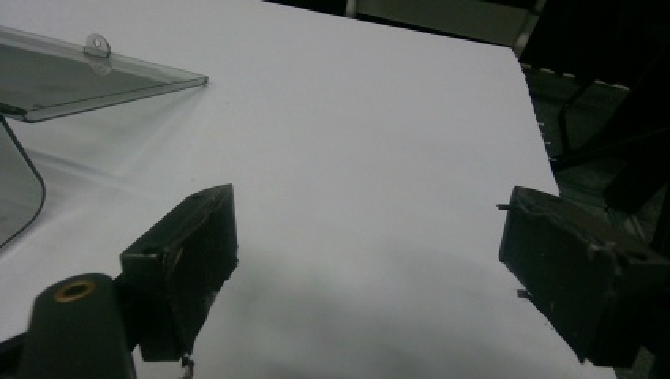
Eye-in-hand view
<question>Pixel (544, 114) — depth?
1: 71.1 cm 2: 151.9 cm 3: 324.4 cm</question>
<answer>2: 151.9 cm</answer>
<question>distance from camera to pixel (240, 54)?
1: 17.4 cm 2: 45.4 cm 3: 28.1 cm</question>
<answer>3: 28.1 cm</answer>
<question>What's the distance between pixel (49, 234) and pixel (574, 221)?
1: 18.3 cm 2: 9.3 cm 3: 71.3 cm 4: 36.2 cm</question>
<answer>1: 18.3 cm</answer>
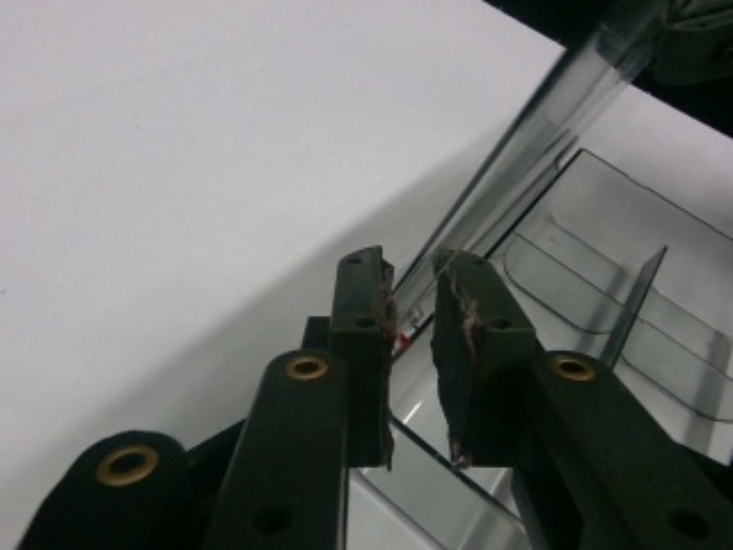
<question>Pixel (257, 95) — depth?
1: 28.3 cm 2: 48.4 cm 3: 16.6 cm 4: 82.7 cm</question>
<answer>1: 28.3 cm</answer>
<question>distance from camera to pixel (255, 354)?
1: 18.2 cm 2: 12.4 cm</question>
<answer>1: 18.2 cm</answer>
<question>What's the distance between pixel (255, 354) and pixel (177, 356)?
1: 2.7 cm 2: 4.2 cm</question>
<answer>1: 2.7 cm</answer>
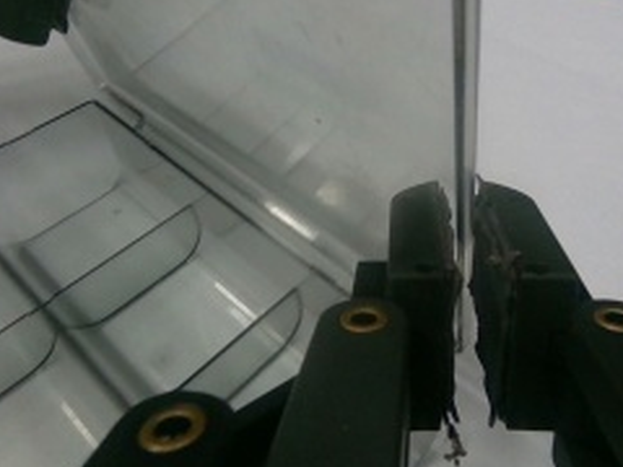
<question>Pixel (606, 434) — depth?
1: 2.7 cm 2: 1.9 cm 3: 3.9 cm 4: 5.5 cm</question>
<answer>4: 5.5 cm</answer>
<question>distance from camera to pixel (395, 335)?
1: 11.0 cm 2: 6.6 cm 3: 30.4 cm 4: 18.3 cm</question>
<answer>2: 6.6 cm</answer>
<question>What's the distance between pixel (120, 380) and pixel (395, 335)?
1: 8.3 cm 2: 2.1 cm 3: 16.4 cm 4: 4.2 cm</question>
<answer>3: 16.4 cm</answer>
